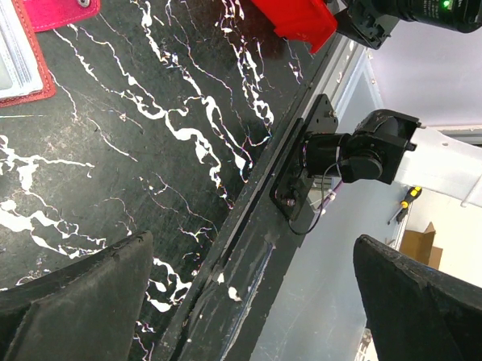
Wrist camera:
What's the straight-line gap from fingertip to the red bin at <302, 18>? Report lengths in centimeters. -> 34.9 centimeters
